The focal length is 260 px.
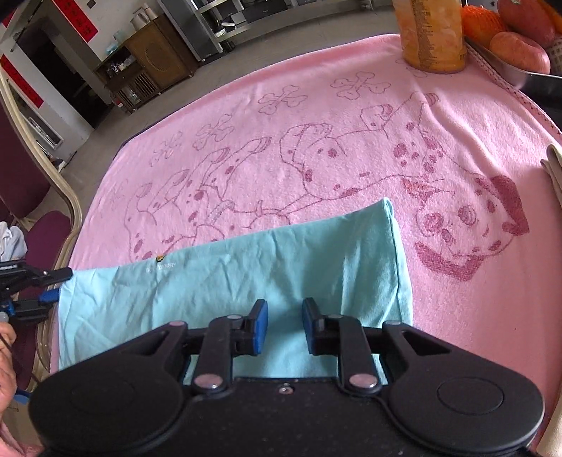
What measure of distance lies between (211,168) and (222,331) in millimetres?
239

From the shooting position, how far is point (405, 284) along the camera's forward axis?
5.30 inches

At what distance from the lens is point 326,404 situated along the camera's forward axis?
1.85 inches

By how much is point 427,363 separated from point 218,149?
0.303 metres

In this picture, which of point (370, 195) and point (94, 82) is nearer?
point (370, 195)

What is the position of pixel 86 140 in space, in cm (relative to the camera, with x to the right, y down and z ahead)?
(-260.5, -121.1, 269.0)

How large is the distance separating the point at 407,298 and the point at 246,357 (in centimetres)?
10.7

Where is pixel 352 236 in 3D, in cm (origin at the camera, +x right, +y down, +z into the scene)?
(4.6, 0.5, 16.5)

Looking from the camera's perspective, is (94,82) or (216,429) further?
(94,82)

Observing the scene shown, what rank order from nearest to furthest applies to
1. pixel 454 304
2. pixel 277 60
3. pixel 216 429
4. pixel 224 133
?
pixel 216 429 → pixel 454 304 → pixel 224 133 → pixel 277 60

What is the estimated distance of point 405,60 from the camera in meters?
0.267

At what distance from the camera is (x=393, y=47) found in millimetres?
290

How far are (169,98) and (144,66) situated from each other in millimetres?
444

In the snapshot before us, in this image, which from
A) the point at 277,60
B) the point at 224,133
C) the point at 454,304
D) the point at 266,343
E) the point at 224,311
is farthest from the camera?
the point at 277,60

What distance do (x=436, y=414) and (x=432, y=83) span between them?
0.313 meters

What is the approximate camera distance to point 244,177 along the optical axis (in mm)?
255

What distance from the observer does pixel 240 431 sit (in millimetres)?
39

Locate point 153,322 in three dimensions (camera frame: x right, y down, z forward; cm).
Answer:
(-11.3, 8.1, 20.2)

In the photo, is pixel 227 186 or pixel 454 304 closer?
pixel 454 304

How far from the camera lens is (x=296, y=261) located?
180mm

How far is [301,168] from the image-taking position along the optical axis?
232mm

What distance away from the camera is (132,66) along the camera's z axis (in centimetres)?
167.9

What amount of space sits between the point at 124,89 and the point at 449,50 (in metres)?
2.553
